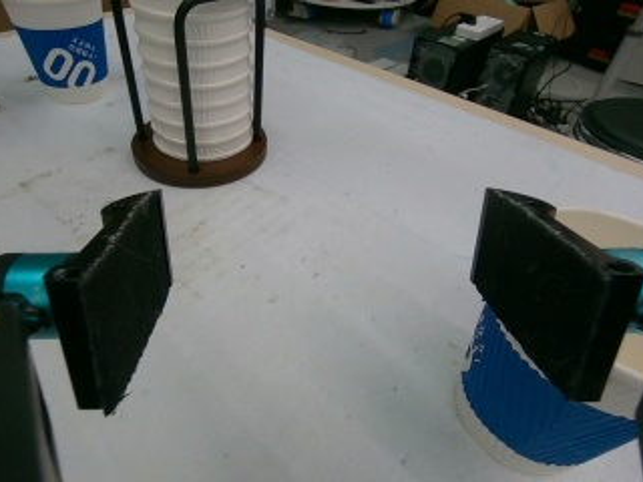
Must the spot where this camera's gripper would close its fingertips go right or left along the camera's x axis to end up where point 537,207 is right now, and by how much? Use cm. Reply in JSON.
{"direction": "right", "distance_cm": 4.8}

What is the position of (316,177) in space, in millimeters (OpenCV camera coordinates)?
(-5, -49, 337)

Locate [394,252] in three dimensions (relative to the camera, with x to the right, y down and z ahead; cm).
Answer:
(4.6, 0.7, 28.4)

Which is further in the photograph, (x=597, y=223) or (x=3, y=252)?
(x=3, y=252)

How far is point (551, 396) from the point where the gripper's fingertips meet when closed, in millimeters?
94

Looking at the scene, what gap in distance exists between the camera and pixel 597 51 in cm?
240.3

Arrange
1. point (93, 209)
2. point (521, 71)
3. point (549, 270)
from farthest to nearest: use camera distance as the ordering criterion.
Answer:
point (521, 71) → point (93, 209) → point (549, 270)

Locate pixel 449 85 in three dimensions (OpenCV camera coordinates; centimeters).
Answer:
(44.5, -54.8, 157.0)

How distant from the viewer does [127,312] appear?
8.2cm

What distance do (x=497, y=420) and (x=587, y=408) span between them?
4.2 centimetres

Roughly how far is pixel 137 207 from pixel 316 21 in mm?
3004

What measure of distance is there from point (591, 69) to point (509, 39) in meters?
1.11

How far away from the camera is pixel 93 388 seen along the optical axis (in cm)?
7.0

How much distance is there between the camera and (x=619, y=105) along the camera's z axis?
1033 mm

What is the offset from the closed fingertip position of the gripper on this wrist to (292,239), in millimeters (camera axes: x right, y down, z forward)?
(-19, -7, 170)

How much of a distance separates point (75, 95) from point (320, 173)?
24.7 cm

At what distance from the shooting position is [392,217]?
0.31 meters

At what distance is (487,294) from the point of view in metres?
0.11

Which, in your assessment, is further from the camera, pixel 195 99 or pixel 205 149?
pixel 205 149

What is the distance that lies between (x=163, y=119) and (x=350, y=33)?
262.8 centimetres

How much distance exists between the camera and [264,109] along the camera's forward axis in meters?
0.41

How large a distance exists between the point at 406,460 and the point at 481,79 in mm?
1722

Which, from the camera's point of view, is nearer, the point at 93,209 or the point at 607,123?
the point at 93,209

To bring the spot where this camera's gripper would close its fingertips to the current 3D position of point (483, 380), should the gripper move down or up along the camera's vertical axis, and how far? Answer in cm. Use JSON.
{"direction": "down", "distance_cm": 4.9}

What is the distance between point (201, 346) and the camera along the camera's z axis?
0.712 ft

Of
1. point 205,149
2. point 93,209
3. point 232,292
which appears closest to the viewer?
point 232,292

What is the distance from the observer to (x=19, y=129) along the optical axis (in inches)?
13.80
